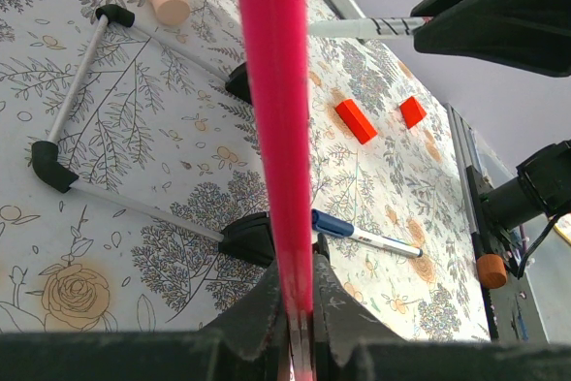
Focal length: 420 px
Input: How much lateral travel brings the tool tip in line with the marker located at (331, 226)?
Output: 2.0 cm to the right
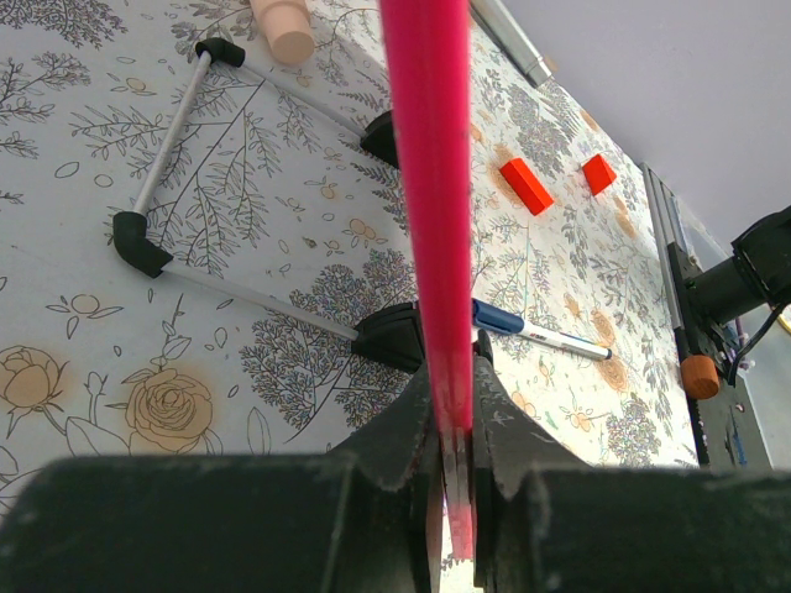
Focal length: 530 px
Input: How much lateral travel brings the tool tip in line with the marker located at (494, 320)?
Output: 2.0 cm to the right
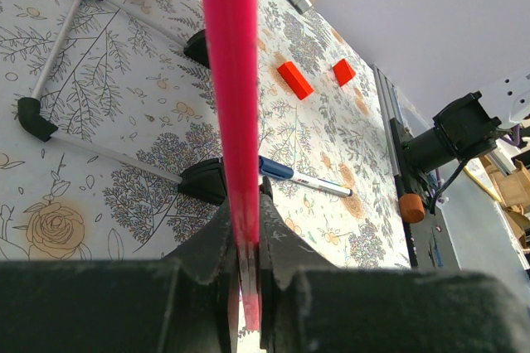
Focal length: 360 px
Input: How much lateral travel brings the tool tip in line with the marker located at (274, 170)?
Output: 2.0 cm to the right
